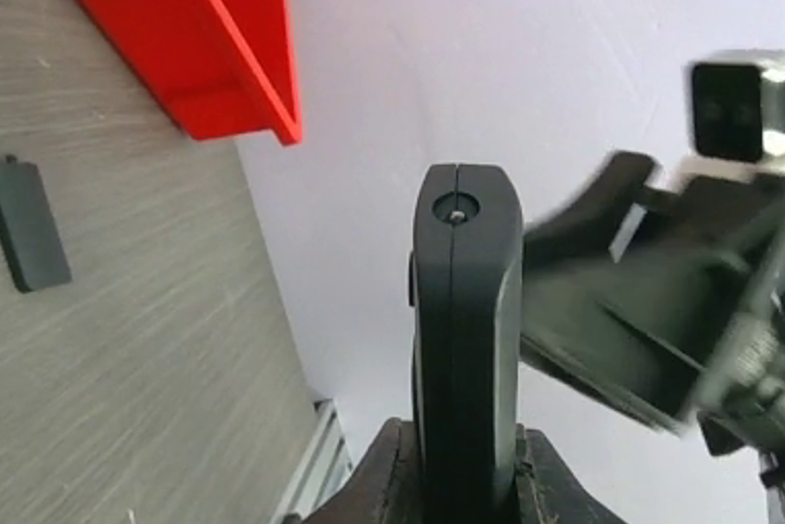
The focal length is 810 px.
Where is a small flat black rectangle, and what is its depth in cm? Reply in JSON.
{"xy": [23, 222], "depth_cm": 35.1}
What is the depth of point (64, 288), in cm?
38.1
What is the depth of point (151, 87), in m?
0.52
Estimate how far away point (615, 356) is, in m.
0.27
